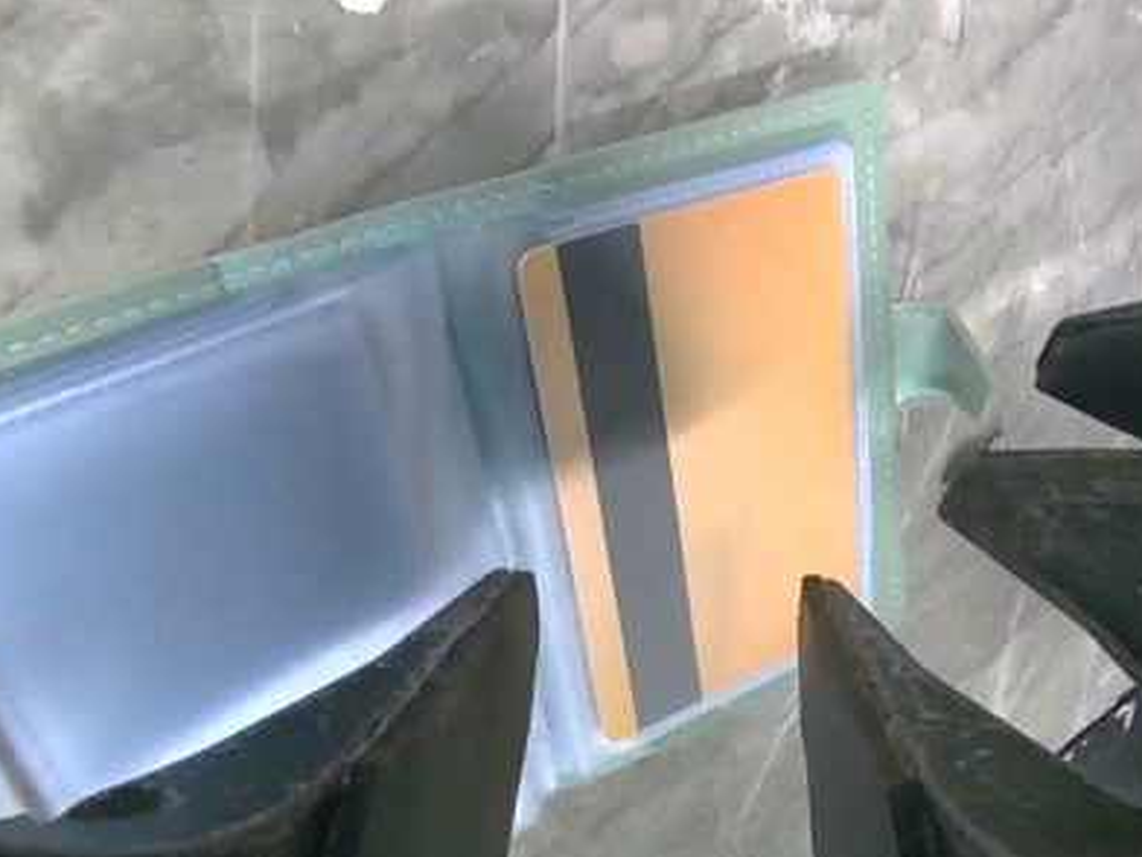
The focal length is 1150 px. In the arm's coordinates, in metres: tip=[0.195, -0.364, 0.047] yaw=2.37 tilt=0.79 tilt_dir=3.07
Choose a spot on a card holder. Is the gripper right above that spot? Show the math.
Card holder: pixel (83, 552)
Spot straight below the gripper: (596, 526)
Gap right in the image ≈ -0.066 m
Gap up in the image ≈ 0.014 m (as if seen from straight overhead; perspective puts the point's pixel below the landing spot)
Image right, in the arm's axes = (cos(yaw), sin(yaw)) = (cos(2.37), sin(2.37)) = (-0.717, 0.697)
Image up, in the arm's axes = (-sin(yaw), cos(yaw)) = (-0.697, -0.717)
Move = gap right * image right + gap up * image up = -0.066 * (-0.717, 0.697) + 0.014 * (-0.697, -0.717) = (0.038, -0.056) m
Goal = tip + move = (0.195, -0.364) + (0.038, -0.056) = (0.233, -0.420) m
Length of the move = sqrt(0.038^2 + (-0.056)^2) = 0.068 m
Lined up (within 0.02 m)? 0.068 >= 0.02, so no
